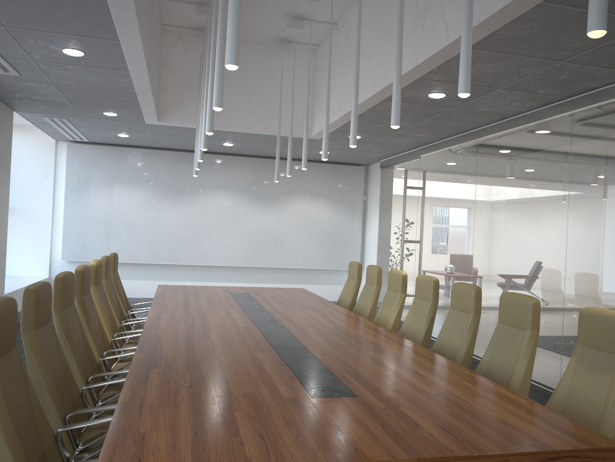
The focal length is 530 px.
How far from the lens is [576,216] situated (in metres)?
6.01

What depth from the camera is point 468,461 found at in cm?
225

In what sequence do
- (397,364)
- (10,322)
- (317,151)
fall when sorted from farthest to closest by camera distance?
(317,151)
(397,364)
(10,322)

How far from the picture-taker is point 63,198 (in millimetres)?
11358

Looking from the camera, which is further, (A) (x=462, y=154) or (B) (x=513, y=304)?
(A) (x=462, y=154)

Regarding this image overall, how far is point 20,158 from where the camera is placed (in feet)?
36.5

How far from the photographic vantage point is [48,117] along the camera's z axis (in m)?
8.77

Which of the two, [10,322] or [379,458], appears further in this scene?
[10,322]

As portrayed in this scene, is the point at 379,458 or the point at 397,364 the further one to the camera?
the point at 397,364

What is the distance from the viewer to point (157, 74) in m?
7.76

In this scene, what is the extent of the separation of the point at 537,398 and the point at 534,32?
13.6ft

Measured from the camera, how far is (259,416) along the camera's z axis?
260 centimetres

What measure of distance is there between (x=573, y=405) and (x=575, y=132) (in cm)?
374

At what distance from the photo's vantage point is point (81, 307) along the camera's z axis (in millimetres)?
4715

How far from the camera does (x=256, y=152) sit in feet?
38.2

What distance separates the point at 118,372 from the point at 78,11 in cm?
289

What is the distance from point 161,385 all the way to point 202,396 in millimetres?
303

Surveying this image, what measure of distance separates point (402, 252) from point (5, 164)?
6.89m

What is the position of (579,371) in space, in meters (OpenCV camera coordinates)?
(1.79, 0.92, 3.50)

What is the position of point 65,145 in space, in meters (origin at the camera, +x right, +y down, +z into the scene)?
(-5.16, -1.81, 11.36)

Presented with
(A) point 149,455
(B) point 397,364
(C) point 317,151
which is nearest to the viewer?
(A) point 149,455

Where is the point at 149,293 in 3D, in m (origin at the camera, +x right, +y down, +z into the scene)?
(-3.50, 1.39, 11.79)

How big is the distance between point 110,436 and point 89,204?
9888mm
